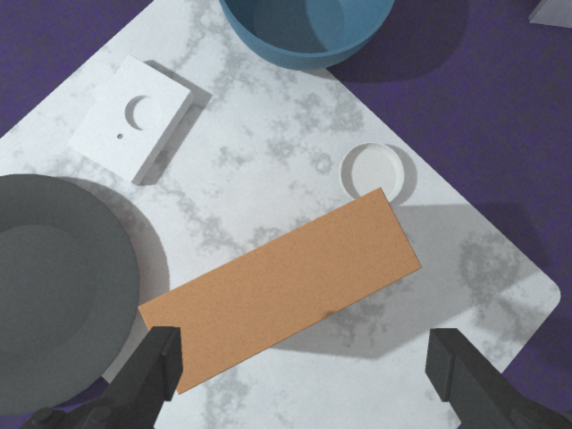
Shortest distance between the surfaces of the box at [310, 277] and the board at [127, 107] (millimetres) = 92
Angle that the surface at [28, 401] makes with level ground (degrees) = 20
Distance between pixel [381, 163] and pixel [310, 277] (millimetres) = 158
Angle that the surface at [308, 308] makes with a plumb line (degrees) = 90
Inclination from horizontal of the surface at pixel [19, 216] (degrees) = 24
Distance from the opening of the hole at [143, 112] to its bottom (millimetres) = 5
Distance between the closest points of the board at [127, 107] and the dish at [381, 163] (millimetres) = 139
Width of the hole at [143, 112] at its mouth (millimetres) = 30
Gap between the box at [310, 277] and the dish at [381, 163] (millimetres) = 9
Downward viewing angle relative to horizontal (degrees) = 84
